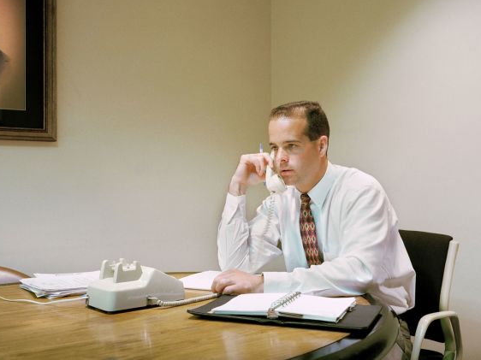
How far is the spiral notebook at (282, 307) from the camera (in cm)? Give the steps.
Edge pixels: (209, 312), (355, 299)
True size ≈ 33.9 cm
Size in pixels = √((355 - 209)² + (312 - 299)²) = 147 px
Focal length ≈ 520 px
Depth = focal length × true size / size in pixels = 520 × 33.9 / 147 = 119.9 cm
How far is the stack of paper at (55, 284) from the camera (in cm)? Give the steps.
Edge pixels: (20, 282), (99, 278)
True size ≈ 23.7 cm
Size in pixels = √((99 - 20)² + (282 - 278)²) = 79 px
Depth = focal length × true size / size in pixels = 520 × 23.7 / 79 = 156.0 cm
